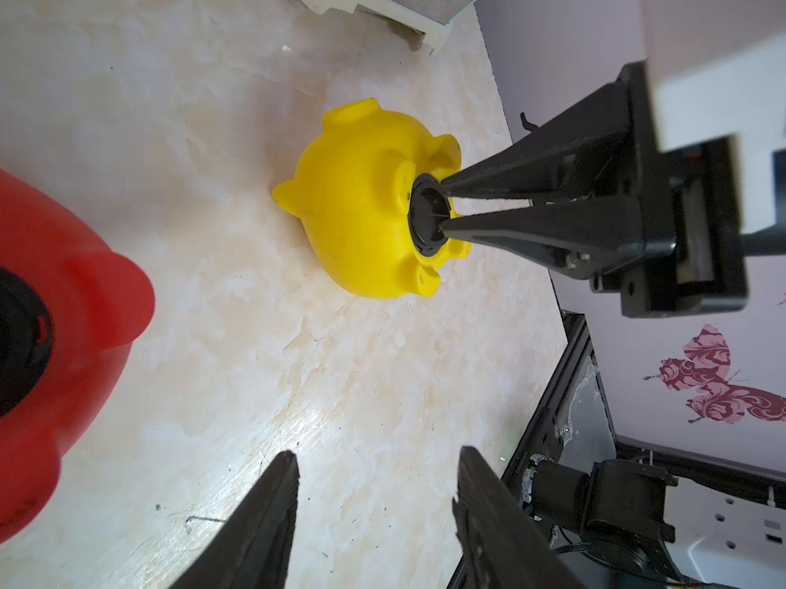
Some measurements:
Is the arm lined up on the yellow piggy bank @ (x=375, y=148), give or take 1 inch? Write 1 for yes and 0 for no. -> 0
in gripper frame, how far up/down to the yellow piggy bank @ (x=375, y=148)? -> up 2.7 inches
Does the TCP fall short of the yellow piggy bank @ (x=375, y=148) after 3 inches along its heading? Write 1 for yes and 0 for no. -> 1
